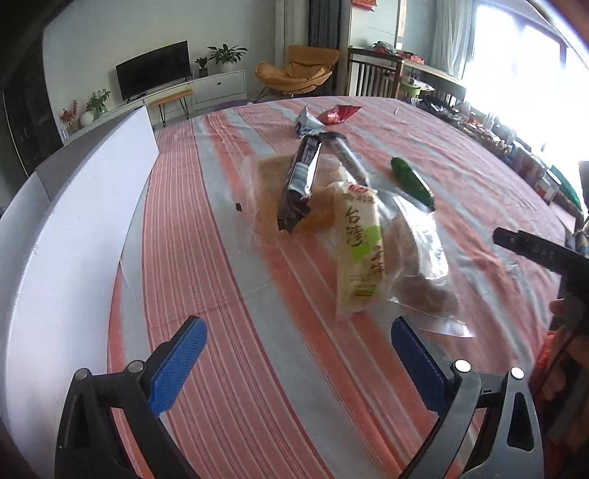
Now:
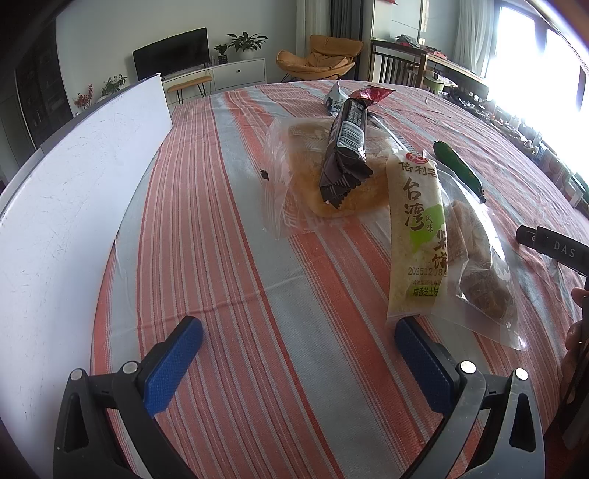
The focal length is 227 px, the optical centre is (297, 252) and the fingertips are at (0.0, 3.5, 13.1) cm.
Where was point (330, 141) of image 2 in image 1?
[286, 180]
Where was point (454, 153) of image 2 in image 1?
[409, 168]
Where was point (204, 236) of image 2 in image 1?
[194, 254]
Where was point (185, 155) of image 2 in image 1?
[173, 183]
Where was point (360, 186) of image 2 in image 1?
[309, 215]
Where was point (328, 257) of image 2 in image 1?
[289, 267]
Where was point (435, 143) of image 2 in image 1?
[392, 159]
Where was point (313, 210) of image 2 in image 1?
[277, 232]
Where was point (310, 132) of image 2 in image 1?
[274, 169]
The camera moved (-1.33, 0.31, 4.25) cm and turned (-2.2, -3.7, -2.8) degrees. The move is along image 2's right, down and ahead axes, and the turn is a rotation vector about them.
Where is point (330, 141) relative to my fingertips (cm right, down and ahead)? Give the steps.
In image 1: (286, 180)
Lens distortion: too large to triangulate
Depth by eye ~ 11.6 cm
Right of the camera ~ 1.9 cm
Down from the camera ~ -6.3 cm
Offset = (right, down, depth) - fingertips = (1.9, -6.3, 11.6) - (0.0, 3.5, 13.1) = (1.9, -9.8, -1.5) cm
Between the fingers? no
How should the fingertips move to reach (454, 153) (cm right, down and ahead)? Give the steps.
In image 1: (409, 168)
Lens distortion: too large to triangulate
Depth by eye ~ 19.1 cm
Right of the camera ~ 17.5 cm
Down from the camera ~ -11.1 cm
Offset = (right, down, depth) - fingertips = (17.5, -11.1, 19.1) - (0.0, 3.5, 13.1) = (17.5, -14.6, 6.0) cm
Between the fingers? no
